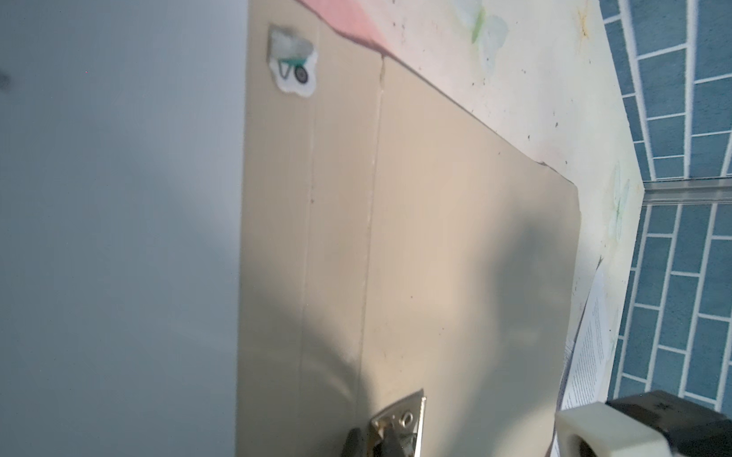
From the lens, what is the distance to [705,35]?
29.1 centimetres

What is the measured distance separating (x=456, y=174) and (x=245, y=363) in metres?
0.10

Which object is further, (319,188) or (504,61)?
(504,61)

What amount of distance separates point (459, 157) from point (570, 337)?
0.832 feet

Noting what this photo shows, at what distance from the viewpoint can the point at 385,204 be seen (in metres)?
0.09

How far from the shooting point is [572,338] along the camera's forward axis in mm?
282

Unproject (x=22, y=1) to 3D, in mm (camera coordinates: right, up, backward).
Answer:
(-50, 31, -49)

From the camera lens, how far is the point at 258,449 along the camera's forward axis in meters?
0.07

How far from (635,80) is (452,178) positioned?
1.265ft

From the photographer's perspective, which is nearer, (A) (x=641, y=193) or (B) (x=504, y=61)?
(B) (x=504, y=61)

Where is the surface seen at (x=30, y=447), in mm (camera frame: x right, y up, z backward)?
(-55, -33, -46)

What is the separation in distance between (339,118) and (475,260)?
8.3 cm

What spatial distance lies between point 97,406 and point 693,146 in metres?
0.67

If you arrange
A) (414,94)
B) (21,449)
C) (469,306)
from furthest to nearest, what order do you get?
(469,306), (414,94), (21,449)

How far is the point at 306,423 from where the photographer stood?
0.08 meters

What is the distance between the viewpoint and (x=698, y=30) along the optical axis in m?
0.29

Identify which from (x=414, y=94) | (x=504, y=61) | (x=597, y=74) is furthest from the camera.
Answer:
(x=597, y=74)

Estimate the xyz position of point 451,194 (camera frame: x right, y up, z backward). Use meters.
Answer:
(0.033, 0.012, -0.117)

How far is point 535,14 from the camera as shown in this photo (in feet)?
0.56

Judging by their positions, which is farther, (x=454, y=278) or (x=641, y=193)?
(x=641, y=193)

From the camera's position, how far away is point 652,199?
55.1cm

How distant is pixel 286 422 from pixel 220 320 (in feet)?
0.10

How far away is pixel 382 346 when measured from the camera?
9.4 cm
